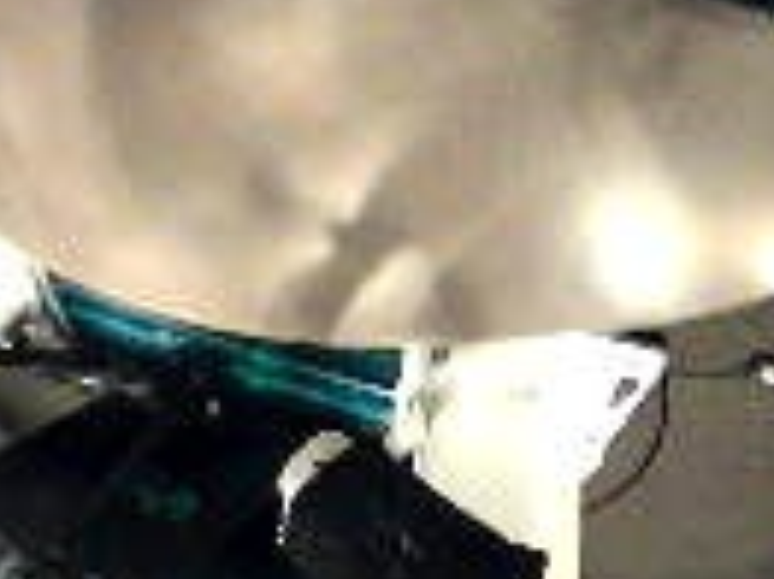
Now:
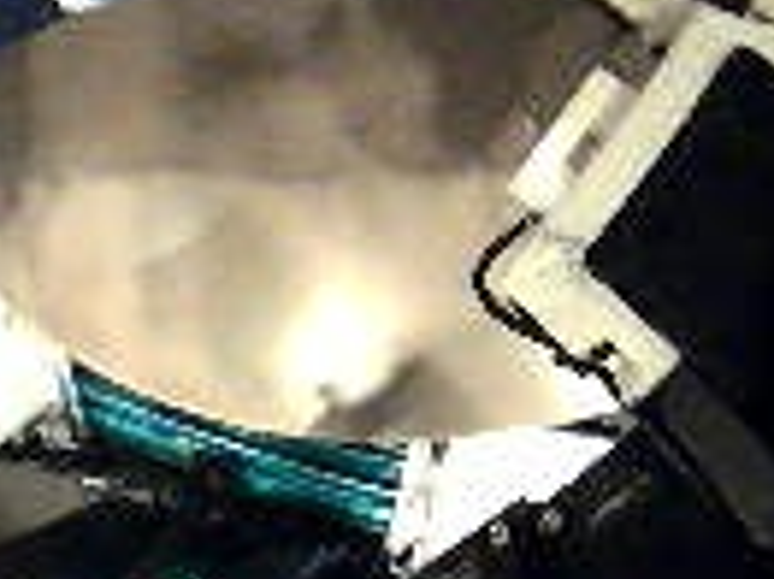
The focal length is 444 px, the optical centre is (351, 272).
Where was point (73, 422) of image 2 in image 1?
[57, 321]
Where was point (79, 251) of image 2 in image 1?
[3, 131]
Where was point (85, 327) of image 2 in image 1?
[27, 219]
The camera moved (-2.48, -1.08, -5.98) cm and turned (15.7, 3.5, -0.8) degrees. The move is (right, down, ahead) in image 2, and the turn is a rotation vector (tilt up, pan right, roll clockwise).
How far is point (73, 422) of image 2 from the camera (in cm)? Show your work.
Same point in image 1: (57, 321)
Lens distortion: too large to triangulate
Estimated depth ≈ 40.7 cm
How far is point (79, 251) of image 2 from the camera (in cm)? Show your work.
Same point in image 1: (3, 131)
Lens distortion: too large to triangulate
Estimated depth ≈ 25.4 cm
